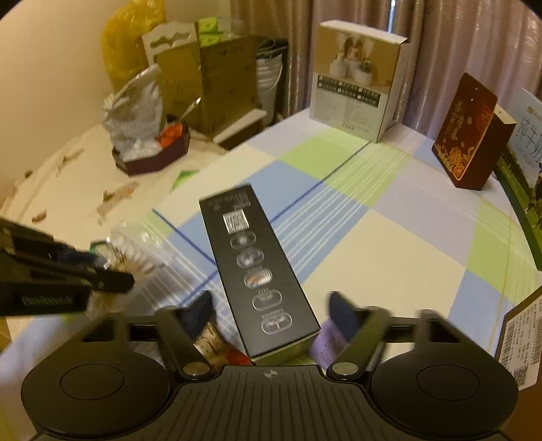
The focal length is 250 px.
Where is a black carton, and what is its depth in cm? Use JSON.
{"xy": [277, 323], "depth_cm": 13.4}
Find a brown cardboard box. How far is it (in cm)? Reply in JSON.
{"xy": [219, 72], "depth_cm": 83.8}
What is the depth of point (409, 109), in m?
1.041
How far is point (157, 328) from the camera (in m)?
0.077
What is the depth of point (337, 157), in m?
0.355
